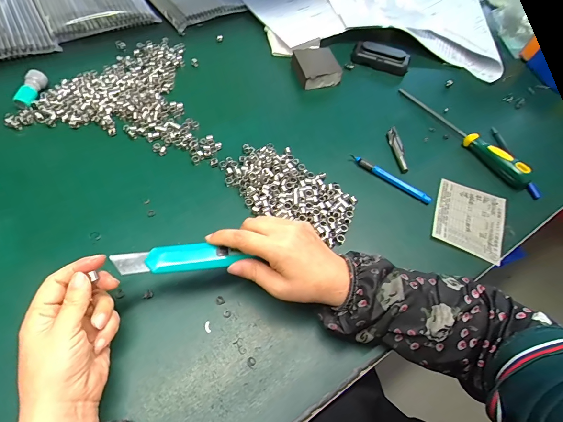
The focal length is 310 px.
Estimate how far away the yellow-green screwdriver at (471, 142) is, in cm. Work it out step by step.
Edges: (399, 92), (531, 176)
Real size parallel to the image plane ≈ 24.6 cm
Apparent size = sqrt((531 - 399)^2 + (176 - 92)^2) = 156 px
Distance = focal length * real size / apparent size = 310 * 24.6 / 156 = 48.9 cm
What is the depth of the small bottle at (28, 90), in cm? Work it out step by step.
Edges: (42, 72), (17, 103)
Real size parallel to the image plane ≈ 5.9 cm
Apparent size = sqrt((42 - 17)^2 + (103 - 72)^2) = 40 px
Distance = focal length * real size / apparent size = 310 * 5.9 / 40 = 45.7 cm
